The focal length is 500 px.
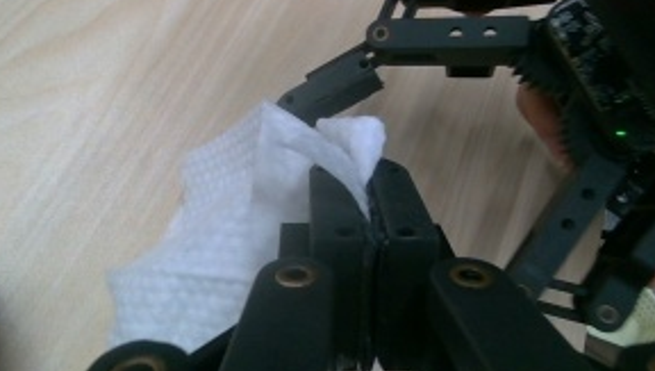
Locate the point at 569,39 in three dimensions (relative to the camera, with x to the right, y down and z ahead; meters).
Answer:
(0.067, -0.041, 0.138)

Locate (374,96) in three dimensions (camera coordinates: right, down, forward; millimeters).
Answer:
(21, -41, 230)

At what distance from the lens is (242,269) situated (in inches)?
5.50

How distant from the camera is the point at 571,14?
0.14m

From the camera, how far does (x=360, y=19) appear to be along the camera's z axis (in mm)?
243

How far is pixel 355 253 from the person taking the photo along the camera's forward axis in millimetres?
82

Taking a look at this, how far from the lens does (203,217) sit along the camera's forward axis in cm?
16.5

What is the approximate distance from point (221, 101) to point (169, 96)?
0.068ft

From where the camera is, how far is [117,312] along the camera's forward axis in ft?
0.50

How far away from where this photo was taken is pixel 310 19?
23.0cm

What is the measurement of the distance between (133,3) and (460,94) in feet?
0.53

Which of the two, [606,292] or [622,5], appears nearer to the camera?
[622,5]

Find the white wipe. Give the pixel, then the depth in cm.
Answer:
(244, 224), 14.1 cm

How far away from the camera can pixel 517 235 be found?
0.777 ft

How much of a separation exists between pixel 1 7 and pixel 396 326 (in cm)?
18.3

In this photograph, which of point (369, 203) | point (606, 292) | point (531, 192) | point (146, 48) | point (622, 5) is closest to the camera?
point (369, 203)

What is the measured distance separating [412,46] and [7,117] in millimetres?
138

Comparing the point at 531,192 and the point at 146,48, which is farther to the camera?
the point at 531,192
